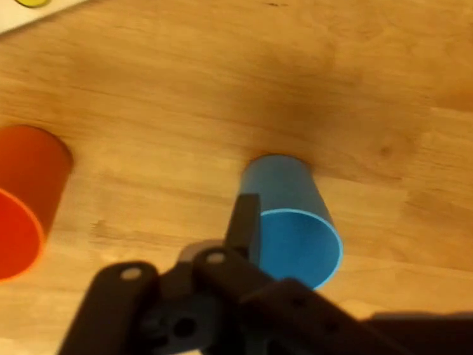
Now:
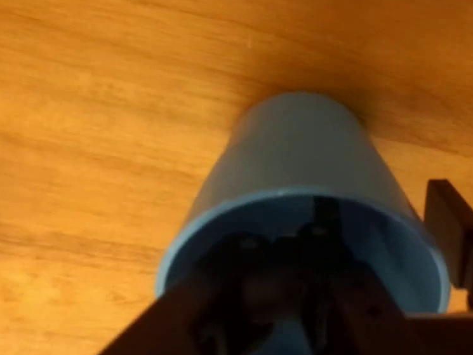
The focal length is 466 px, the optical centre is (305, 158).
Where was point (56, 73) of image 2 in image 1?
[150, 148]
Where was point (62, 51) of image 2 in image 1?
[155, 138]
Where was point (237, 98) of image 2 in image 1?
[245, 158]
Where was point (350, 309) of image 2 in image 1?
on the gripper
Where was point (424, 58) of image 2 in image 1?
[340, 137]
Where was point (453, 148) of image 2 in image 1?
[358, 179]
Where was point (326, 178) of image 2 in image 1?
[293, 205]
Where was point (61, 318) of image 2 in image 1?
hidden
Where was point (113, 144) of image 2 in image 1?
[176, 182]
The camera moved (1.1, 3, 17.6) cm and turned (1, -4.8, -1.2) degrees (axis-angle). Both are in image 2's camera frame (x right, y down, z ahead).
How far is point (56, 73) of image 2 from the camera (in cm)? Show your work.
Same point in image 1: (150, 148)
Lens distortion: small
Without the rotation = (150, 148) rotated by (-1, 4.8, 1.2) degrees = (192, 154)
Parallax in x = 192 - 56 = 136 px
Pixels from centre = 192 - 305 = -113 px
Depth = (focal length · move right - pixels from centre · move ahead) / parallax = (466 · 1.1 - (-113) · 17.6) / 136 = (512.6 - (-1988.8)) / 136 = 2501.4 / 136 = 18.4 cm
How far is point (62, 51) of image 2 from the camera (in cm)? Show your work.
Same point in image 1: (155, 138)
Lens distortion: small
Without the rotation = (155, 138) rotated by (-1, 4.8, 1.2) degrees = (197, 144)
Parallax in x = 197 - 62 = 135 px
Pixels from centre = 197 - 305 = -108 px
Depth = (focal length · move right - pixels from centre · move ahead) / parallax = (466 · 1.1 - (-108) · 17.6) / 135 = (512.6 - (-1900.8)) / 135 = 2413.4 / 135 = 17.9 cm
